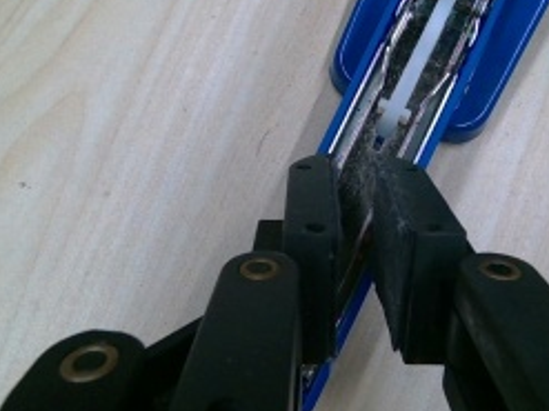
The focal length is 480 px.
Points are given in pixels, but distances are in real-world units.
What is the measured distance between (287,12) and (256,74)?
24 mm

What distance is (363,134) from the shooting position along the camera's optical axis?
0.349ft

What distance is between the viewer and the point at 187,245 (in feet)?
0.469

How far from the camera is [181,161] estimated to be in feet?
0.487

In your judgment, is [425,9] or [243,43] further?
[243,43]

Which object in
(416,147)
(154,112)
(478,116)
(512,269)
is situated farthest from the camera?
(154,112)

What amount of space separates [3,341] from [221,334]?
0.107 m

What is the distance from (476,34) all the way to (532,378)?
0.094 metres

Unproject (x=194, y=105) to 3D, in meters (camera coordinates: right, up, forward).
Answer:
(-0.024, 0.031, 0.152)

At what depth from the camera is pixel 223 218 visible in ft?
0.471

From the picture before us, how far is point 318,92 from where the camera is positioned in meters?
0.149

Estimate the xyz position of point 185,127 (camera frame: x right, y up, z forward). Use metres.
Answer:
(-0.027, 0.024, 0.150)

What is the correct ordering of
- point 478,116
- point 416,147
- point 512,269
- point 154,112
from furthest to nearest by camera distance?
point 154,112 → point 478,116 → point 416,147 → point 512,269

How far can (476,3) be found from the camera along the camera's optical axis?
11.7 cm

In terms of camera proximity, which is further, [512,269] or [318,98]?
[318,98]

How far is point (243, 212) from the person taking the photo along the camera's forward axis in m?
0.143

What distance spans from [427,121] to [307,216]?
0.126ft

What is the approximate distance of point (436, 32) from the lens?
0.382 ft

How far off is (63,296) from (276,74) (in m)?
0.091

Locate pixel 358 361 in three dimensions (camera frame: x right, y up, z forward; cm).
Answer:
(2.4, -4.3, 13.2)

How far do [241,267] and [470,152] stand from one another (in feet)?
0.310

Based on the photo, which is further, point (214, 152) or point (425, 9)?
point (214, 152)

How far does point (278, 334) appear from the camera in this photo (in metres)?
0.062
